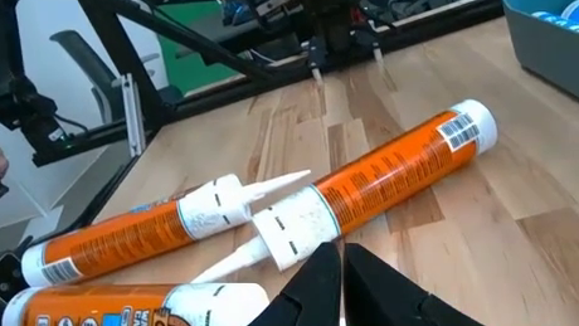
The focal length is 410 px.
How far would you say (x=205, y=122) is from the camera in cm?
75.2

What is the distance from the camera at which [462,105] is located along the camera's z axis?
358 millimetres

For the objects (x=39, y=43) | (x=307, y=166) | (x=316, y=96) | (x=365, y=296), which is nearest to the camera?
(x=365, y=296)

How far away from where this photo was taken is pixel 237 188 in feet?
1.311

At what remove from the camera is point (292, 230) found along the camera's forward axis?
310 mm

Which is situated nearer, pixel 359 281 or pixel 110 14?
pixel 359 281

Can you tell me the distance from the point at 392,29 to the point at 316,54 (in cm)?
14.6

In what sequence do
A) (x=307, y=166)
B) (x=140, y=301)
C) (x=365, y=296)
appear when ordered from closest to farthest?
(x=365, y=296) < (x=140, y=301) < (x=307, y=166)

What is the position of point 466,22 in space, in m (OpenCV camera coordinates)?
(0.301, -0.239, 0.697)

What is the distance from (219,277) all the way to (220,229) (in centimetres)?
6.4

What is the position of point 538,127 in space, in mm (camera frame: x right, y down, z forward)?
(235, -33, 378)

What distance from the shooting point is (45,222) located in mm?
2936

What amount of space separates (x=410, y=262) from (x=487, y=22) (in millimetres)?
554

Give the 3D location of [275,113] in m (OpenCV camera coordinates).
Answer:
(-0.022, -0.078, 0.665)

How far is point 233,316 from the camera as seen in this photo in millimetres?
250

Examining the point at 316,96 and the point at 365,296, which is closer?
the point at 365,296

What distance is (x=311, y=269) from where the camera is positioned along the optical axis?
8.6 cm

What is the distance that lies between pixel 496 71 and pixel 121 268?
1.632 feet

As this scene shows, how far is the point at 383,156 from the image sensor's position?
0.333m

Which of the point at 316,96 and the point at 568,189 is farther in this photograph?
the point at 316,96

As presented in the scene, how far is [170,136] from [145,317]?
516mm

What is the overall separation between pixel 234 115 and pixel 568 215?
550 millimetres

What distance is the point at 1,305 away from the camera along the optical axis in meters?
0.398
